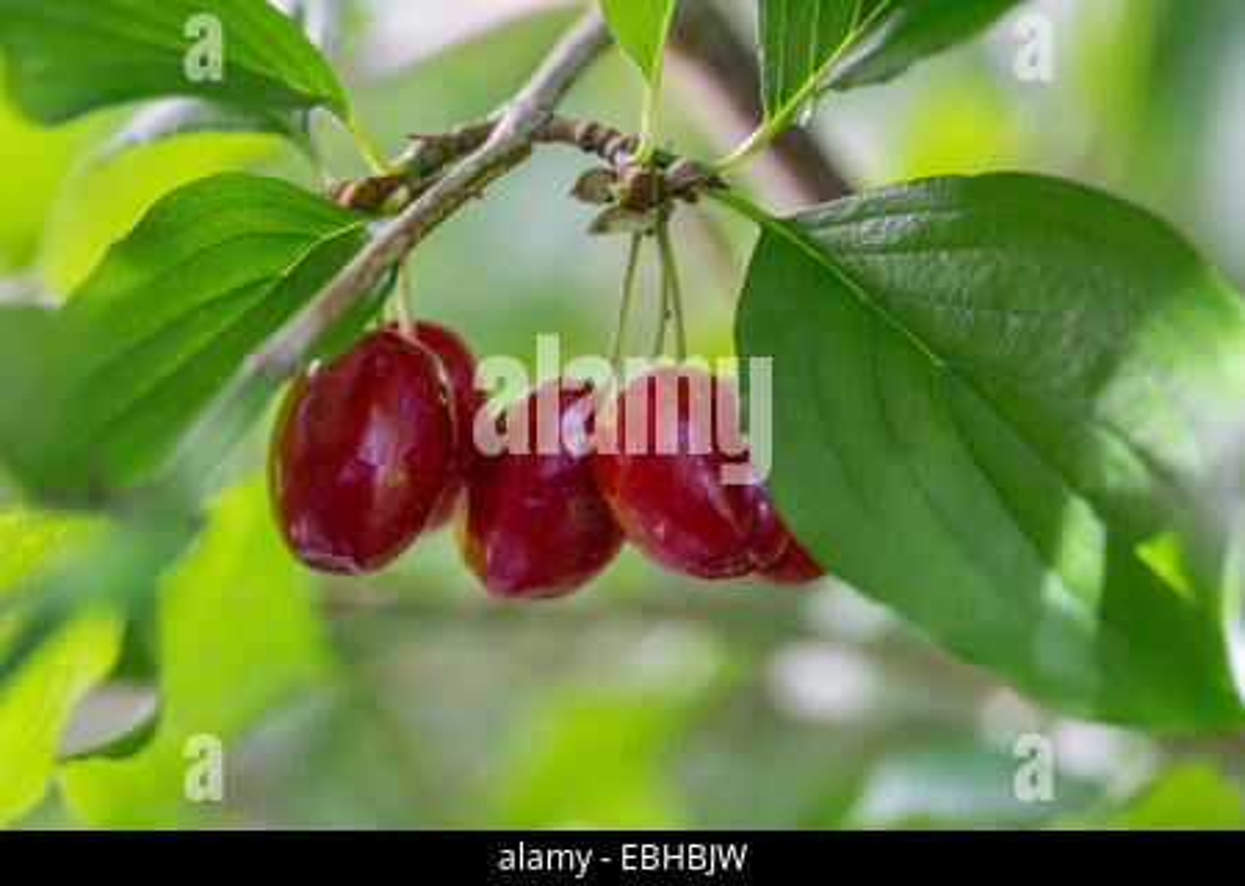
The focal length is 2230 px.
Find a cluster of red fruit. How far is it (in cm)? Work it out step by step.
Pixel: (529, 494)
Endpoints: (275, 444), (817, 566)
Size in the image = √((817 - 275)² + (566 - 444)²) = 556 px
Physical size ≈ 4.1 cm
Depth = focal length × physical size / size in the image = 2230 × 4.1 / 556 = 16.4 cm
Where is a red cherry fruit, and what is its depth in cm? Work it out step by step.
Pixel: (361, 455)
Endpoints: (322, 568), (402, 336)
Size in the image = √((402 - 322)² + (568 - 336)²) = 245 px
Physical size ≈ 1.8 cm
Depth = focal length × physical size / size in the image = 2230 × 1.8 / 245 = 16.4 cm
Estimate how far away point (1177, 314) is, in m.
0.155
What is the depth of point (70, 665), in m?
0.183
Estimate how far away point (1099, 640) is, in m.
0.151
